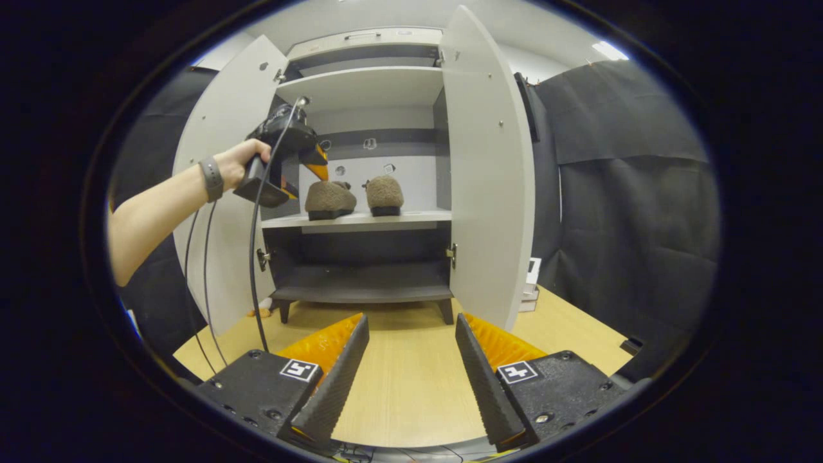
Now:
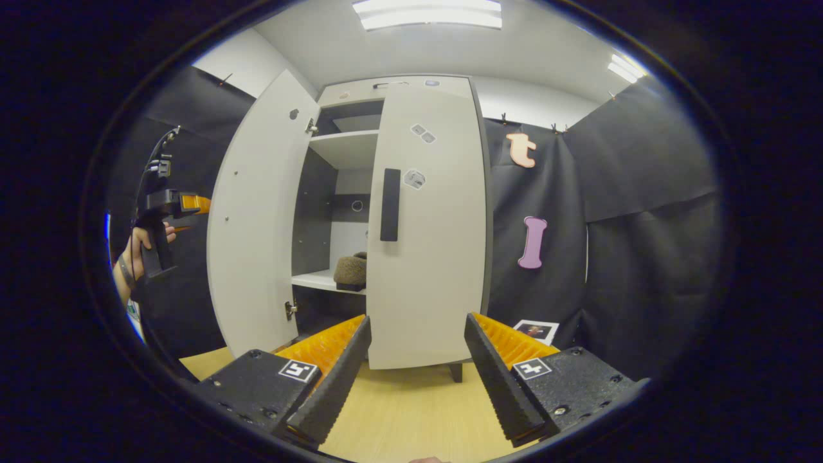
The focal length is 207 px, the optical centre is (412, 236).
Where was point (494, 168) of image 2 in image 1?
hidden
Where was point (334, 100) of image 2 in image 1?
[303, 53]
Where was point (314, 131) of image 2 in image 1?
[281, 79]
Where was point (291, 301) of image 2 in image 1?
[263, 248]
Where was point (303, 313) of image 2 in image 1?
[278, 262]
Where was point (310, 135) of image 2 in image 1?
[277, 83]
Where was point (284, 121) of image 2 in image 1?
[254, 73]
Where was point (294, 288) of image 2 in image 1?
[265, 232]
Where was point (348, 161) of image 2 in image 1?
[315, 103]
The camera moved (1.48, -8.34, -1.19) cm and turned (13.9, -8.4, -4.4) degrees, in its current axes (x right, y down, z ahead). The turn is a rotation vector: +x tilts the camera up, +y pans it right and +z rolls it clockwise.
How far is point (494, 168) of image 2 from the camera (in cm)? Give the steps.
In image 1: hidden, so can't triangulate
Depth ≈ 98.5 cm
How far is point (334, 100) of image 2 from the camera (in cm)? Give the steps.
In image 1: (303, 53)
Lens distortion: too large to triangulate
Depth ≈ 50.1 cm
